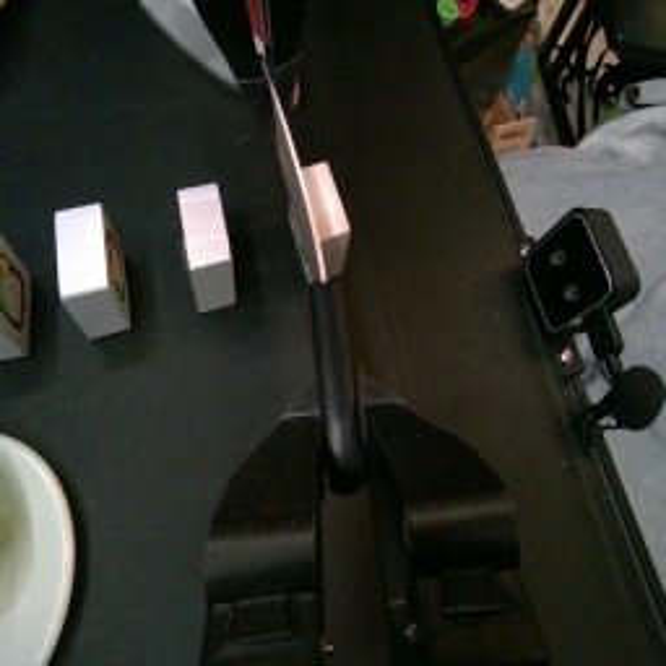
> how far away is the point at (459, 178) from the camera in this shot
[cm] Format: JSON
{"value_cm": 29.4}
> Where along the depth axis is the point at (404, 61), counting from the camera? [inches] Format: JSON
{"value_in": 12.7}
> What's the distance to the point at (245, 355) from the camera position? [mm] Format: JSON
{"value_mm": 231}
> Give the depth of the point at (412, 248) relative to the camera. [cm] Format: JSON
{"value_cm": 26.9}
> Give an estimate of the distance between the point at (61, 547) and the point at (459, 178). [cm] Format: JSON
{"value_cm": 28.8}
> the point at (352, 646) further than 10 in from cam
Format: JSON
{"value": false}
